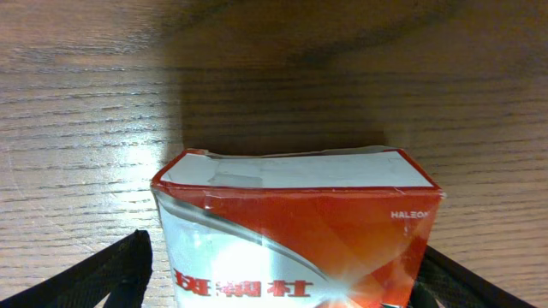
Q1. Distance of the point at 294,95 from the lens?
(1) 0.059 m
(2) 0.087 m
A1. 2

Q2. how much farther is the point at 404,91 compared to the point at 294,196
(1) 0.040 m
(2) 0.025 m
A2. 2

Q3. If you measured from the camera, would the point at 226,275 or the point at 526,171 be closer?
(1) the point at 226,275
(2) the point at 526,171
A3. 1

